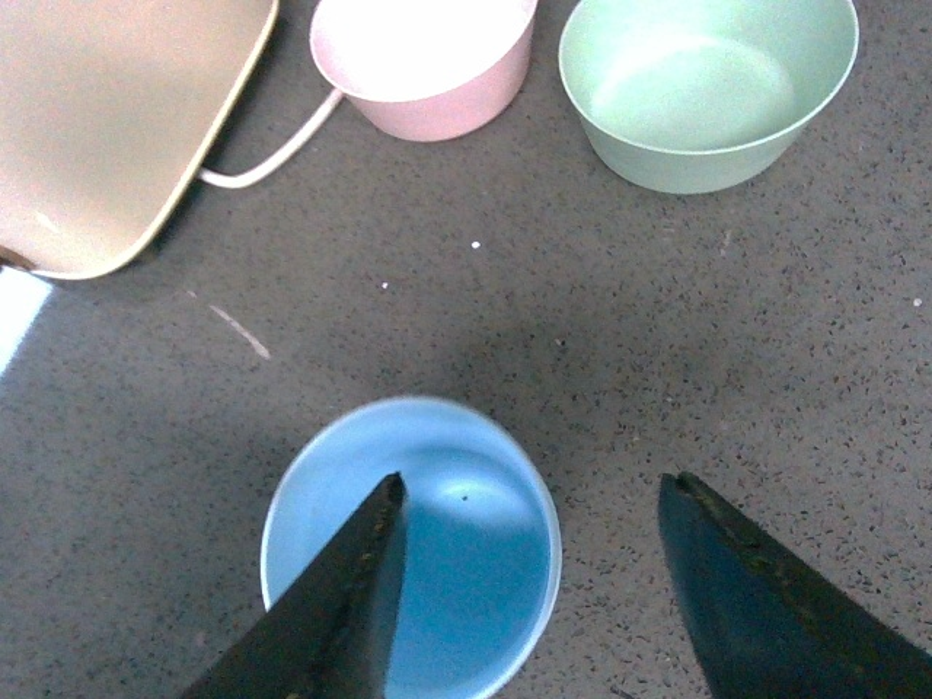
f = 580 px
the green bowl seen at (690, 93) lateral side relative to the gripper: right
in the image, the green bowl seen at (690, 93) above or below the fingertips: above
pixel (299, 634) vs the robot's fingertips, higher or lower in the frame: lower
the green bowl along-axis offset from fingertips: 22.8 cm
